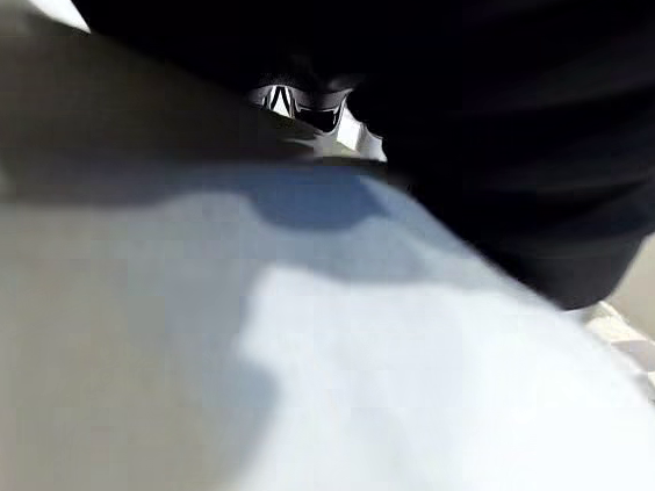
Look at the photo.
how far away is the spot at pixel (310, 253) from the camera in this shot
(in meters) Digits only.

0.053

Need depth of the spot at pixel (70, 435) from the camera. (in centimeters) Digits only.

3.5

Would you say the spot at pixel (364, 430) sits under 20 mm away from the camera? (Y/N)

N

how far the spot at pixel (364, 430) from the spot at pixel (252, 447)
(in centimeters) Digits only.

1.2

